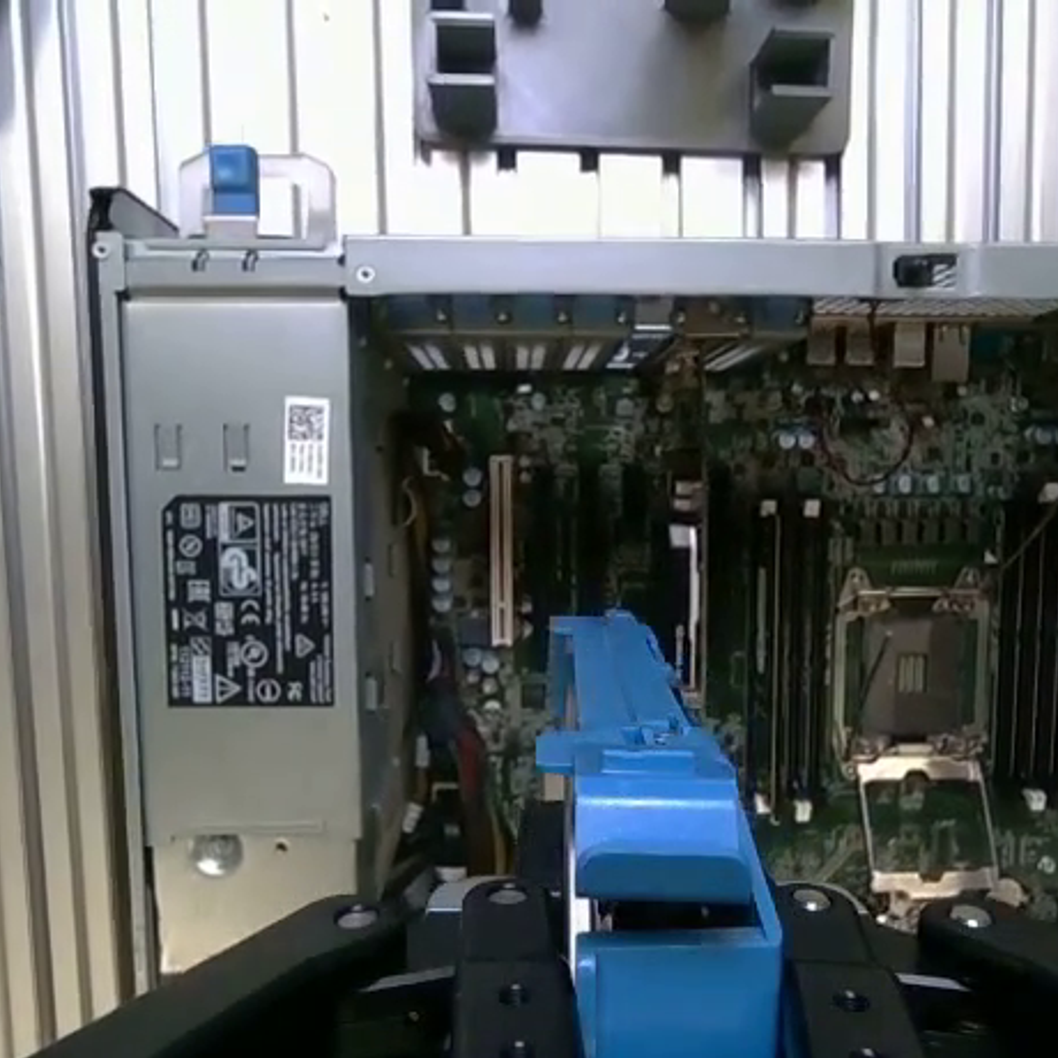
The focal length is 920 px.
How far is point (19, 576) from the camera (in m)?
0.446
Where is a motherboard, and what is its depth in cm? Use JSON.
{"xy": [842, 518], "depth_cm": 43.1}
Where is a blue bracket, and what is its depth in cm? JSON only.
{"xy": [679, 1001], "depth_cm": 10.2}
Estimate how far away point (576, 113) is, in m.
0.431
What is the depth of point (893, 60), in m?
0.445
